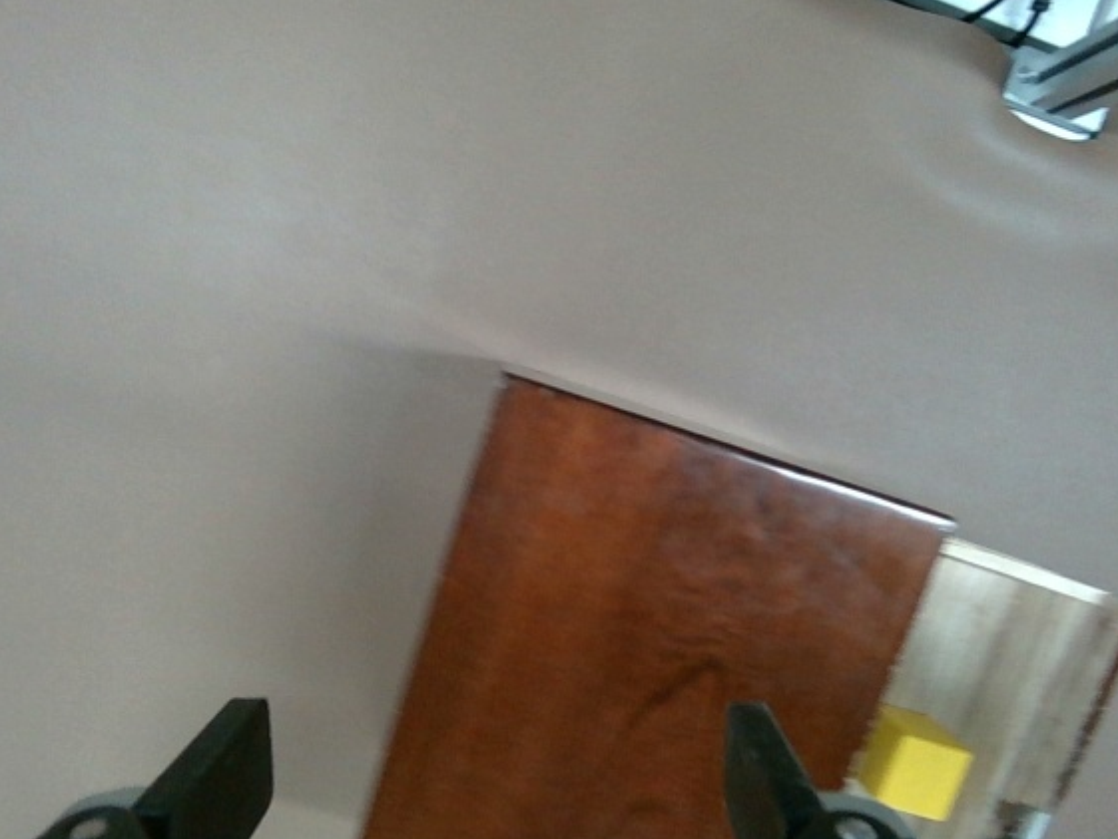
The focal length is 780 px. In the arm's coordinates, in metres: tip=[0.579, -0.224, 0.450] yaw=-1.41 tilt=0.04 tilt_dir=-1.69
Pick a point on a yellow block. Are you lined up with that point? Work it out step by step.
Yellow block: at (913, 770)
Where the gripper would land: (508, 523)
Error right in the image: about 0.249 m
Error up in the image: about -0.174 m
Image right, in the arm's axes = (cos(yaw), sin(yaw)) = (cos(-1.41), sin(-1.41)) = (0.160, -0.987)
Image up, in the arm's axes = (-sin(yaw), cos(yaw)) = (0.987, 0.160)
Move = error right * image right + error up * image up = 0.249 * (0.160, -0.987) + (-0.174) * (0.987, 0.160) = (-0.132, -0.274) m
New position = tip + move = (0.579, -0.224) + (-0.132, -0.274) = (0.447, -0.498) m
Distance to move = sqrt((-0.132)^2 + (-0.274)^2) = 0.304 m
Lined up (within 0.02 m)? 0.304 >= 0.02, so no
